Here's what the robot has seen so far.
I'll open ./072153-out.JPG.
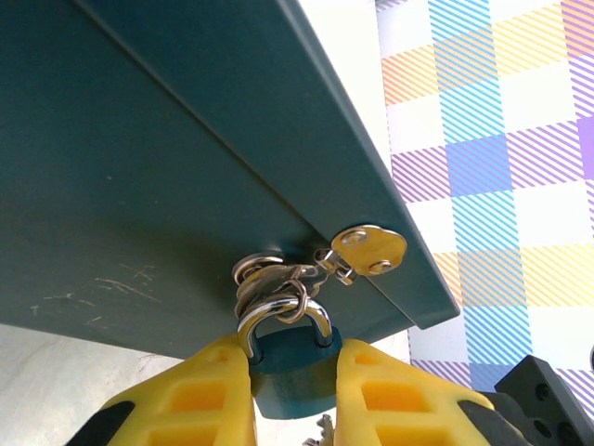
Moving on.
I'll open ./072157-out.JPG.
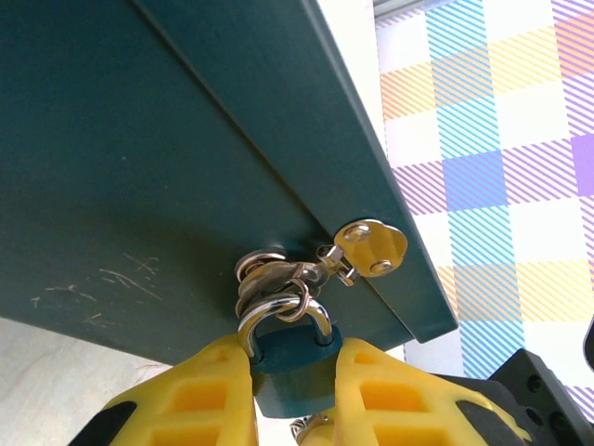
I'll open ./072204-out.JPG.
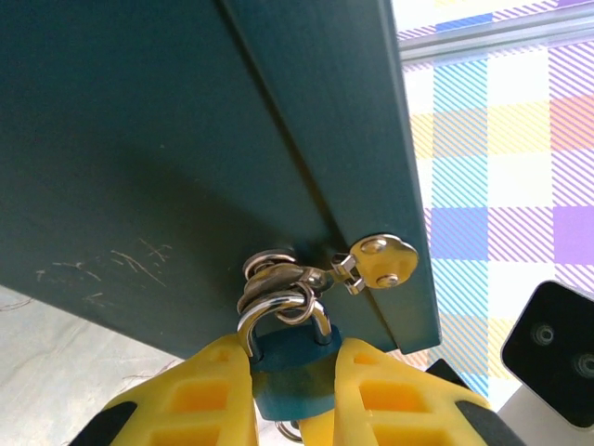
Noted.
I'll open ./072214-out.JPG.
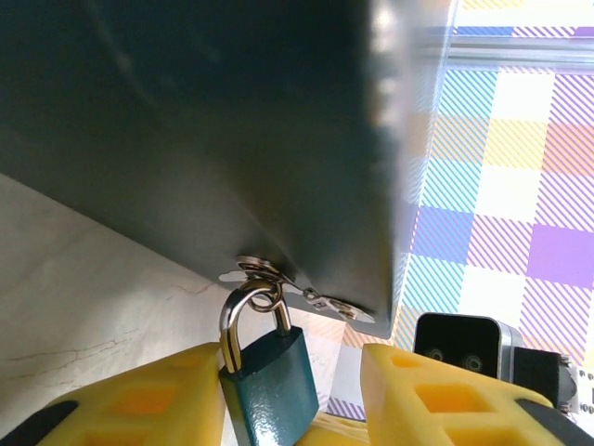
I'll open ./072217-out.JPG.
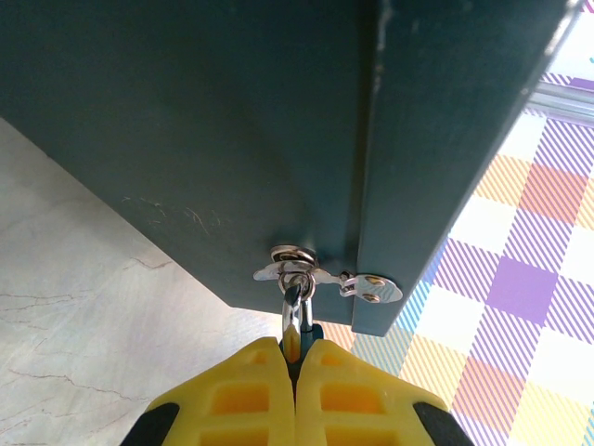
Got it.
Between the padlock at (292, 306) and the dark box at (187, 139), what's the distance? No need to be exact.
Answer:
5 cm
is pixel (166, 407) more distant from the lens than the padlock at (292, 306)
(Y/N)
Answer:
N
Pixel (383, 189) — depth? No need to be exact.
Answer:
6 cm
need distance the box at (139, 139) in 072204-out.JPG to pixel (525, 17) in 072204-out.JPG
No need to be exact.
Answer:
74 cm
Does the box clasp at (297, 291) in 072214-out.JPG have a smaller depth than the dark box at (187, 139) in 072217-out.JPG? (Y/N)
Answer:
N
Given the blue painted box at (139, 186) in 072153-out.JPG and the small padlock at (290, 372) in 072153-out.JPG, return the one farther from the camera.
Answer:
The small padlock
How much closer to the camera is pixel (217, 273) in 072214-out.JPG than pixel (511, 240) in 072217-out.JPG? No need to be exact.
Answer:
49 cm
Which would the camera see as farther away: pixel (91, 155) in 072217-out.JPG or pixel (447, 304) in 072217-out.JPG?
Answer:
Pixel (447, 304) in 072217-out.JPG
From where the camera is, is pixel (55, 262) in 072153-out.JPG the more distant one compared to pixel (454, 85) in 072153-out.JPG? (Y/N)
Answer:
N
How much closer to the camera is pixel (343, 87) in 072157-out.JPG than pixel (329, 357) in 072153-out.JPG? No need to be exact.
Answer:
3 cm
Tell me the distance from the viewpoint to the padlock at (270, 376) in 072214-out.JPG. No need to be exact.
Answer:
9 cm
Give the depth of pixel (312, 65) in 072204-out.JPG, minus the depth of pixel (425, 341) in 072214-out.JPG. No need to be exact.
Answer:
-13 cm
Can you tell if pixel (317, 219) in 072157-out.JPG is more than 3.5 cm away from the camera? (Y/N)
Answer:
Y
